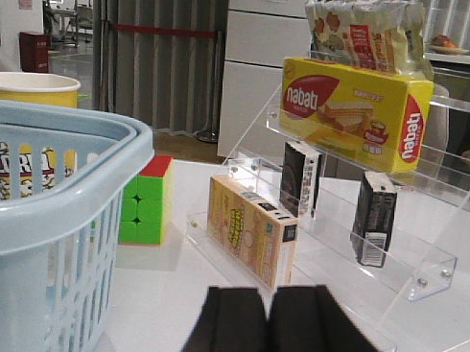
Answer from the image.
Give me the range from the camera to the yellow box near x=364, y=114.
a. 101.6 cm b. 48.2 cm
b
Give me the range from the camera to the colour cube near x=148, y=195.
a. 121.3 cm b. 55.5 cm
b
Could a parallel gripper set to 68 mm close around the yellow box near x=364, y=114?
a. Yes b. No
b
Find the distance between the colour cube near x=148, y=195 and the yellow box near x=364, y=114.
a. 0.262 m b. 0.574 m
a
